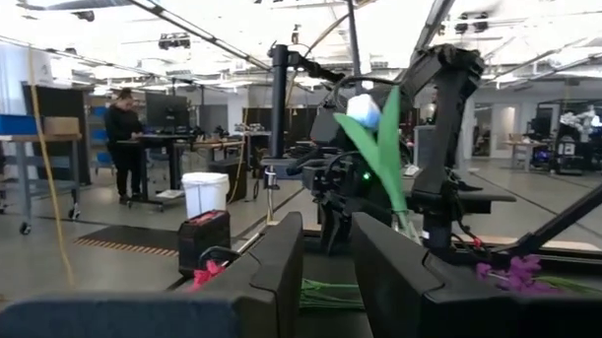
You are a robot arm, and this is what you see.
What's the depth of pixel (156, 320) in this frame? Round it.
4 centimetres
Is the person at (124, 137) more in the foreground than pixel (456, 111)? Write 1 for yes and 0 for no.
0
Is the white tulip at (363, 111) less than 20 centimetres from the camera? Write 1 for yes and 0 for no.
0
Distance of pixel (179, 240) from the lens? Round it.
224 centimetres
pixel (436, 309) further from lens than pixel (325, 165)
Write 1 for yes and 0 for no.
0
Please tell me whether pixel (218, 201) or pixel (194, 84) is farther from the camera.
pixel (194, 84)
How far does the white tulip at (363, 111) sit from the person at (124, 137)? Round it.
407 centimetres
